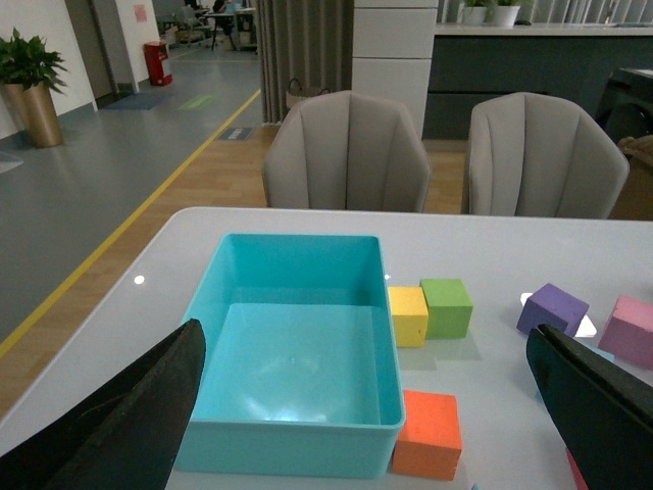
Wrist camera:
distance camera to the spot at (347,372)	52.7 cm
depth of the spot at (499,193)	100.7 cm
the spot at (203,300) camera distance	52.4 cm
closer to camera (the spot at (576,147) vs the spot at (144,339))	the spot at (144,339)
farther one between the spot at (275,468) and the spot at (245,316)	the spot at (245,316)
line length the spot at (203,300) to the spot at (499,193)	78.8 cm
